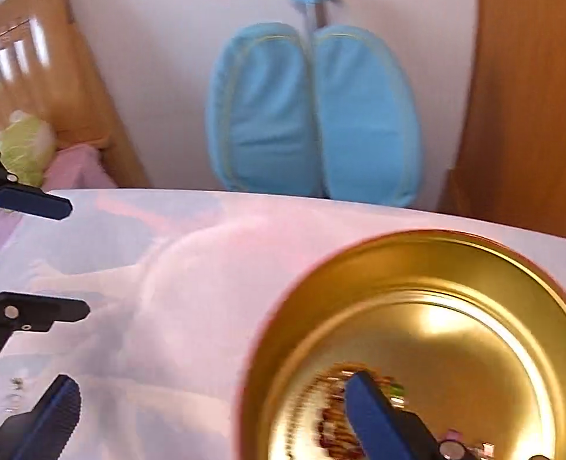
> Which one is more in the foreground, point (x=233, y=367) or point (x=177, y=45)? Reply in plain English.
Of the two, point (x=233, y=367) and point (x=177, y=45), the one nearest the camera is point (x=233, y=367).
> Pick the farther one: point (x=131, y=27) or point (x=303, y=280). Reply in plain English.
In this photo, of point (x=131, y=27) and point (x=303, y=280), the more distant one is point (x=131, y=27).
> I'm wondering how far point (x=233, y=367) is from point (x=21, y=15). Roughly is fine. Reply in plain English.
Measured in 3D, the distance from point (x=21, y=15) to point (x=233, y=367) is 1147 mm.
> Need the closer of point (x=399, y=434) and point (x=21, y=15) to the camera. Reply in plain English.
Of point (x=399, y=434) and point (x=21, y=15), the one in front from the camera's view is point (x=399, y=434).
